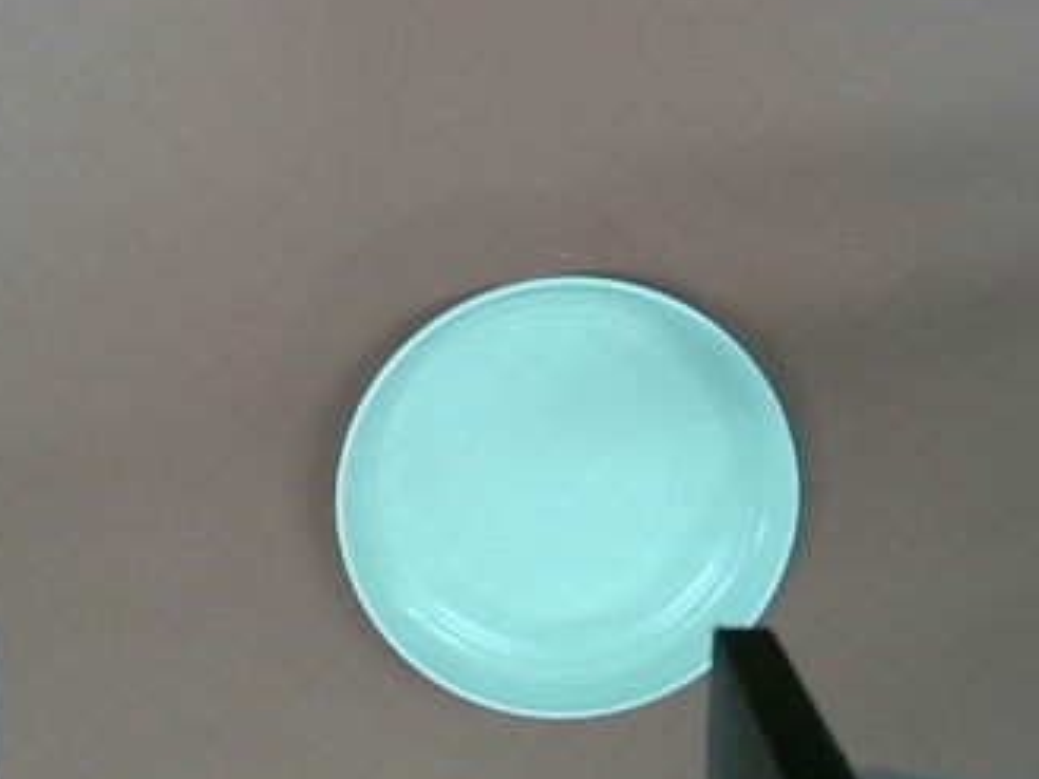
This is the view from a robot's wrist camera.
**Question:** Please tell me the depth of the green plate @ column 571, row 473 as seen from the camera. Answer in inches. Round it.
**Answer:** around 21in

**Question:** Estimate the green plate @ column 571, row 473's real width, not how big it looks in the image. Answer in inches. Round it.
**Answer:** around 8in

